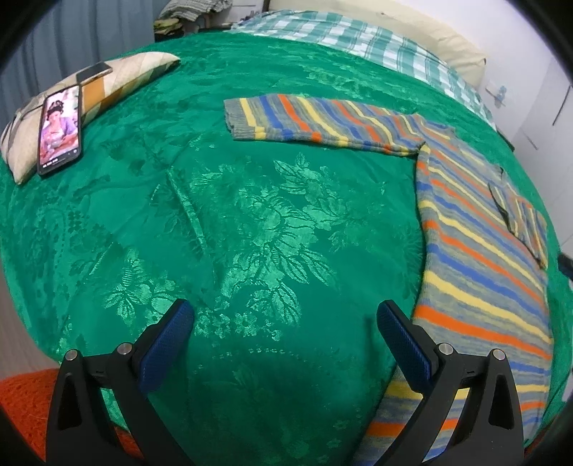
Question: Using depth, how far is point <409, 91> from point <411, 399> in centimetres?
Answer: 70.1

Question: The green bedspread at <251, 222>: less than 28cm from camera? Write 1 for yes and 0 for no.
Answer: 1

Question: How far apart, point to point, are point <106, 253> and point <238, 298> in centimetres?
Answer: 10.1

